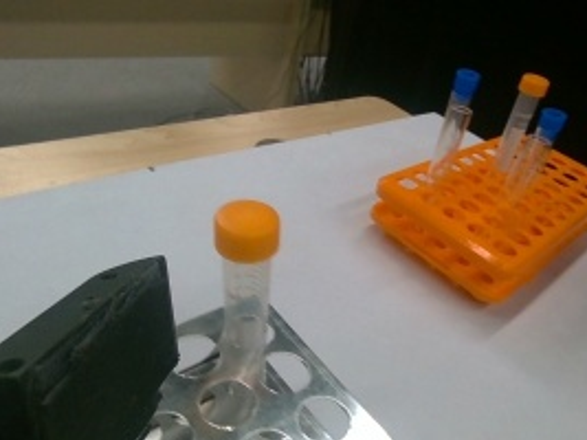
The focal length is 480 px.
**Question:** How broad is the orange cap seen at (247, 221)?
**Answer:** around 2.0 centimeters

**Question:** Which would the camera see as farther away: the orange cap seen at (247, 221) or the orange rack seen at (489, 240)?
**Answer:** the orange rack

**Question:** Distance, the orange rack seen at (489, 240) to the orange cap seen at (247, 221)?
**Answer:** around 21.8 centimeters

